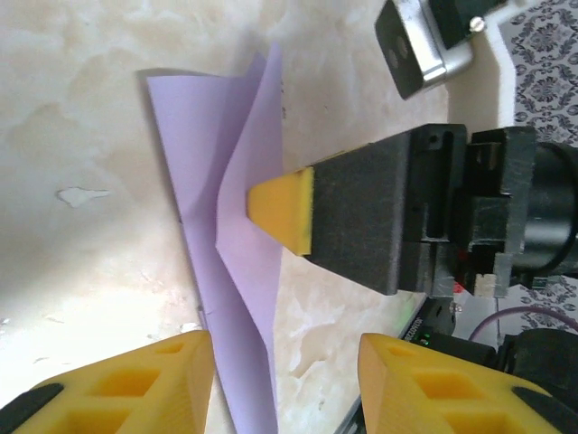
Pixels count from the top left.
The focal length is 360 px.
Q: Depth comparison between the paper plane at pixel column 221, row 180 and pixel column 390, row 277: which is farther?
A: paper plane at pixel column 221, row 180
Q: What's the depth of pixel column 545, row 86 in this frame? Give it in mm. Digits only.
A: 433
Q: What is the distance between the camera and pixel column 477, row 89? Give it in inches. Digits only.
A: 5.5
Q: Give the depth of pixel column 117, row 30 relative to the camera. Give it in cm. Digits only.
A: 12.8
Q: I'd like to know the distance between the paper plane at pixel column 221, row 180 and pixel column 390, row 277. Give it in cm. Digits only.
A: 8.6
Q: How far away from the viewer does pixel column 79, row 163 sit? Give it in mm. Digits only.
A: 121
